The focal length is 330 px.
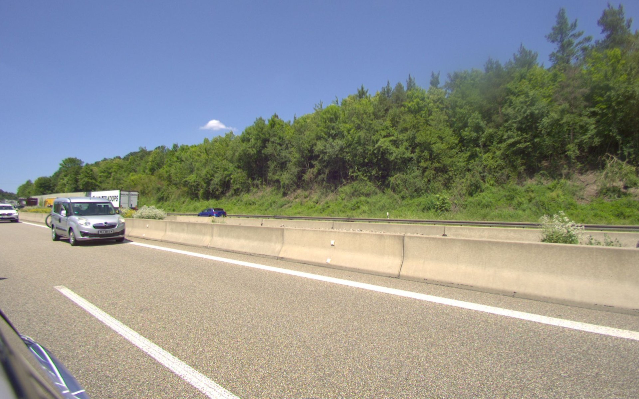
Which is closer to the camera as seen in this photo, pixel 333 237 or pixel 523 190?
pixel 333 237

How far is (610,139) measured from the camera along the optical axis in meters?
27.6

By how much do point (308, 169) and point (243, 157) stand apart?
43.1 ft

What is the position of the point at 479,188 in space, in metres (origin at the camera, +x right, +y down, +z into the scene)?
(15.87, -0.97, 31.90)

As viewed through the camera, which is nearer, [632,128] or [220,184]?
[632,128]

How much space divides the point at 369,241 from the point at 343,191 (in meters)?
36.3

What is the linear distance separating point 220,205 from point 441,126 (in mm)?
38049

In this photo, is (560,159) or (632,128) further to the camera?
(560,159)

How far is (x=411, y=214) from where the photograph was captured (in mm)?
32679

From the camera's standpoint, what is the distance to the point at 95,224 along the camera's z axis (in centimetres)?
1277

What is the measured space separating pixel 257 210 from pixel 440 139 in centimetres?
2663

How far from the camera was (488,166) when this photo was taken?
1275 inches

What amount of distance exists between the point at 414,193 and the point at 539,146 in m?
11.9

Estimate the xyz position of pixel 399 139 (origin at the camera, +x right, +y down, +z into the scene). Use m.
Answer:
(9.67, -6.57, 37.93)

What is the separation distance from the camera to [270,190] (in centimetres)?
5379

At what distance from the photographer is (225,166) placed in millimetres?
60041

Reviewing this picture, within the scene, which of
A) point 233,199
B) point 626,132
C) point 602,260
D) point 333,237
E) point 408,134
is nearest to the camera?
point 602,260

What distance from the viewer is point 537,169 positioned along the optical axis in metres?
30.3

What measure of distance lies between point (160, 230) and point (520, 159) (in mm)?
31646

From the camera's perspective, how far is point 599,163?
28.7 m

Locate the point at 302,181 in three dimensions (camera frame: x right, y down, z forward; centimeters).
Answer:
(-172, -238, 4673)

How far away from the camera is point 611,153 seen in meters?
29.0

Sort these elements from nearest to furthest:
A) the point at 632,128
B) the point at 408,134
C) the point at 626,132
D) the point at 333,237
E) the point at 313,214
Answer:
1. the point at 333,237
2. the point at 632,128
3. the point at 626,132
4. the point at 408,134
5. the point at 313,214
